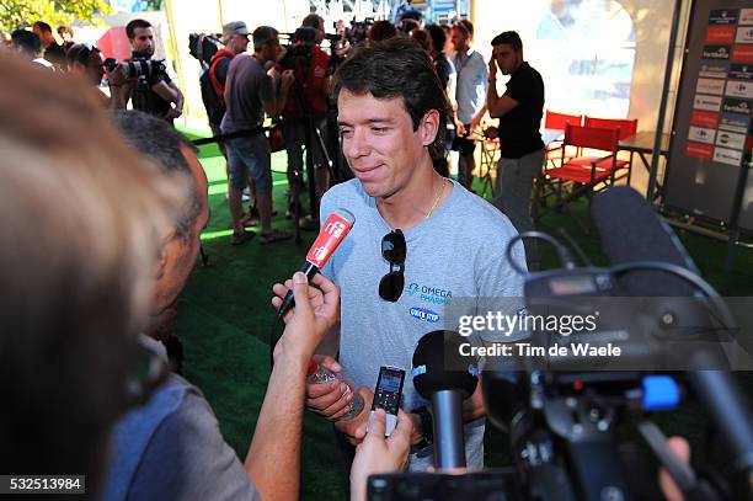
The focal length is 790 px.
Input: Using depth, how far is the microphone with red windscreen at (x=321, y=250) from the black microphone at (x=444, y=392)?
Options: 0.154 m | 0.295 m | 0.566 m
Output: 0.295 m
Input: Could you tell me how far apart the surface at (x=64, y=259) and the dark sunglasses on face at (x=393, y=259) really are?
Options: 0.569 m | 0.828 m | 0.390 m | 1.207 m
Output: 0.569 m
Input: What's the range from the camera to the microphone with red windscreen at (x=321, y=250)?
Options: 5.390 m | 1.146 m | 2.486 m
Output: 1.146 m
